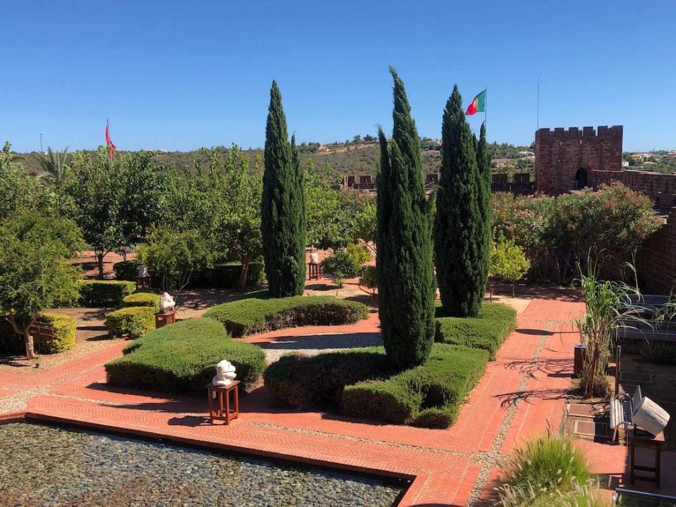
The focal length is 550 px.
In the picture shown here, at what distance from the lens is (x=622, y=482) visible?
21.1 feet

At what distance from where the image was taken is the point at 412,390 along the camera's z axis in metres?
8.72

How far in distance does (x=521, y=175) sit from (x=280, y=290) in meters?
20.5

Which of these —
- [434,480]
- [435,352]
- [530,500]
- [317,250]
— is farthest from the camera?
[317,250]

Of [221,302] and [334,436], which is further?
[221,302]

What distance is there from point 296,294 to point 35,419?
8.26 meters

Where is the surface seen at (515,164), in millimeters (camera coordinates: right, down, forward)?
(19076, -9520, 58938)

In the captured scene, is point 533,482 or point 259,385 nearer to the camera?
point 533,482

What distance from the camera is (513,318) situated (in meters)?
13.5

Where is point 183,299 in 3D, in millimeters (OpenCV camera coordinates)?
(-5408, 1603, 19203)

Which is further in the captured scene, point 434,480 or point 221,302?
point 221,302

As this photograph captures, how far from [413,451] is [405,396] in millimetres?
1090

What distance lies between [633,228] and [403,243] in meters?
11.6

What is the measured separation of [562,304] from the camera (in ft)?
55.8

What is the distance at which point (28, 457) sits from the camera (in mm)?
8094

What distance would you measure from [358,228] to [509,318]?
914 centimetres

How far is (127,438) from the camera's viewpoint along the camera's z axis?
856 cm

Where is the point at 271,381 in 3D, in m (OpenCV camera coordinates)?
(-1.13, 2.18, 9.40)

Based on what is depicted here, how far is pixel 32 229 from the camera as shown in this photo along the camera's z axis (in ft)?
48.3

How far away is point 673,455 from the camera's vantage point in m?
7.05

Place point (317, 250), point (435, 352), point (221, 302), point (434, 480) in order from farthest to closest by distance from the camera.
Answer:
point (317, 250)
point (221, 302)
point (435, 352)
point (434, 480)

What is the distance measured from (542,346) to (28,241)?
12099 mm

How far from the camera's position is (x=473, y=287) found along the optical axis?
1305 centimetres
